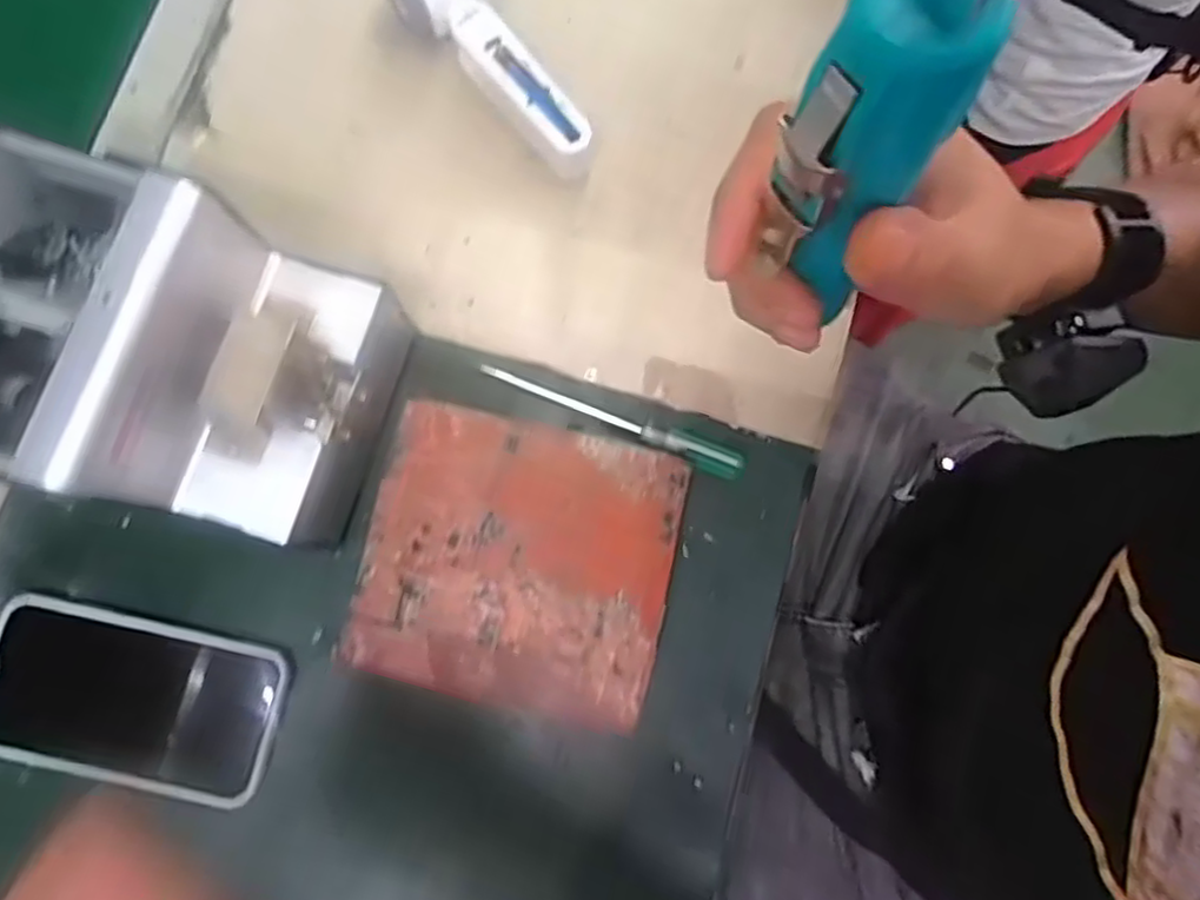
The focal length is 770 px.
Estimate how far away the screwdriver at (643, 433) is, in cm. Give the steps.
Edges: (481, 373), (743, 468)
Physical size across the line of sight ~ 15.0 cm
Apparent size = sqrt((743 - 481)**2 + (468 - 373)**2) = 279 px
Distance = focal length * physical size / apparent size = 770 * 15.0 / 279 = 41.4 cm
